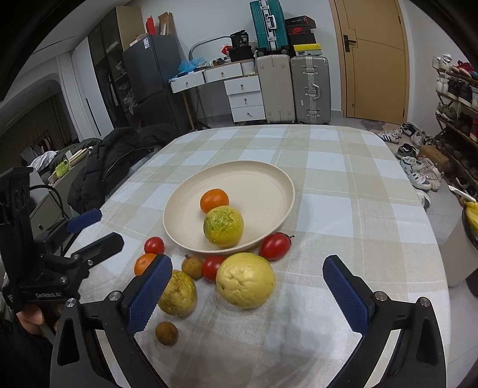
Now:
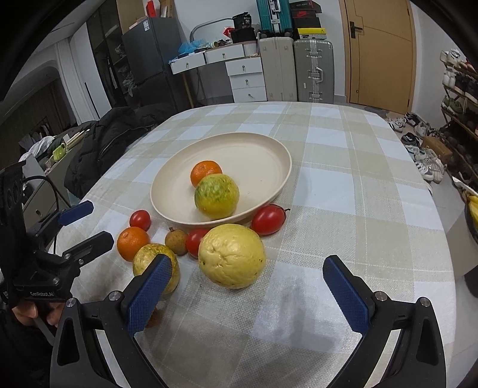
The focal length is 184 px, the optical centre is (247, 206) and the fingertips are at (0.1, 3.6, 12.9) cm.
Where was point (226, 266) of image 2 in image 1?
[243, 290]
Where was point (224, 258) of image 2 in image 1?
[241, 284]
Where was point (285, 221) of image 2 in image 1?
[291, 246]
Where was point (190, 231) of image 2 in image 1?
[205, 259]
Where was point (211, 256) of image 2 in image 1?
[229, 282]
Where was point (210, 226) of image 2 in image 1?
[223, 254]
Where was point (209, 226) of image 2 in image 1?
[223, 255]
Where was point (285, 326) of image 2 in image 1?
[293, 339]
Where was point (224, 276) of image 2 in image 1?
[242, 298]
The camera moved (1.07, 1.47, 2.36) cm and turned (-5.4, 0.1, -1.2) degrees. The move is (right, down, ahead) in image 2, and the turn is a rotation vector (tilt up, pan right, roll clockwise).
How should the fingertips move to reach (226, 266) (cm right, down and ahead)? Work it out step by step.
Match in image 1: (243, 290)
Lens distortion: small
Corrected for the turn = (243, 290) rotated by (5.4, -0.1, 1.2) degrees = (241, 270)
Shift in x = 241 − 226 = 15 px
Pixels from centre = 241 − 247 = -6 px
Depth = (focal length × move right − pixels from centre × move ahead) ÷ shift = (184 × 1.07 − (-6) × 2.36) ÷ 15 = (196.88 − (-14.16)) ÷ 15 = 211.04 ÷ 15 = 14.1 cm
Right of the camera ≈ -1.7 cm
Down from the camera ≈ 4.8 cm
Offset = (right, down, depth) − fingertips = (-1.7, 4.8, 14.1) − (0.1, 3.6, 12.9) = (-1.8, 1.2, 1.2) cm
If I closed now, would that point be between the fingertips? maybe
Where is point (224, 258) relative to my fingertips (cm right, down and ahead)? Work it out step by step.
Match in image 1: (241, 284)
Lens distortion: small
Corrected for the turn = (241, 284) rotated by (5.4, -0.1, 1.2) degrees = (239, 264)
Shift in x = 239 − 224 = 15 px
Pixels from centre = 239 − 247 = -8 px
Depth = (focal length × move right − pixels from centre × move ahead) ÷ shift = (184 × 1.07 − (-8) × 2.36) ÷ 15 = (196.88 − (-18.88)) ÷ 15 = 215.76 ÷ 15 = 14.4 cm
Right of the camera ≈ -1.9 cm
Down from the camera ≈ 4.2 cm
Offset = (right, down, depth) − fingertips = (-1.9, 4.2, 14.4) − (0.1, 3.6, 12.9) = (-2.0, 0.6, 1.5) cm
If I closed now, would that point be between the fingertips? maybe
